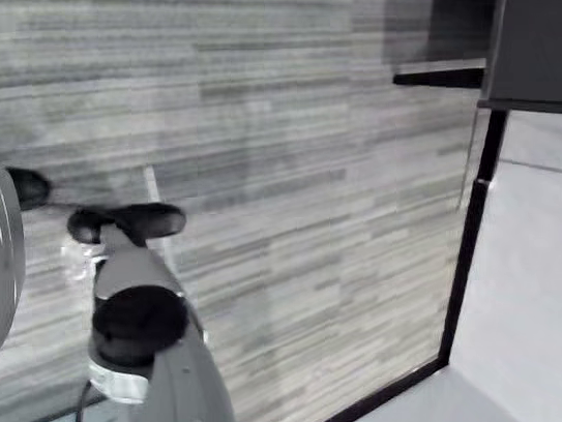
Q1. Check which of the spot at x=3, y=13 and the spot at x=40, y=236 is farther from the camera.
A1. the spot at x=40, y=236

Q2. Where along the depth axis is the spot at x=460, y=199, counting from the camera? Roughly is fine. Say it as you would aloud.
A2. one hundred thirteen centimetres

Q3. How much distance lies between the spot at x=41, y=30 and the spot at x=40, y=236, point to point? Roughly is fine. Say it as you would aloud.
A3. thirty-six centimetres

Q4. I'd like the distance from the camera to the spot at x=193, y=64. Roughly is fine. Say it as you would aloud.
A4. sixty-one centimetres

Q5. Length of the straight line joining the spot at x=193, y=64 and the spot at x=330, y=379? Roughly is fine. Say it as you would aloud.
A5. one hundred thirteen centimetres

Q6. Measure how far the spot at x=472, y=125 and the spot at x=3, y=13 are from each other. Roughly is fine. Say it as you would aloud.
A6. one hundred eighteen centimetres

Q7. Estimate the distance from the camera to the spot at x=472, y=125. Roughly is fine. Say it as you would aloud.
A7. one hundred two centimetres

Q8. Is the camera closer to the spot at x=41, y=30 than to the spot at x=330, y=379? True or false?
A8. true

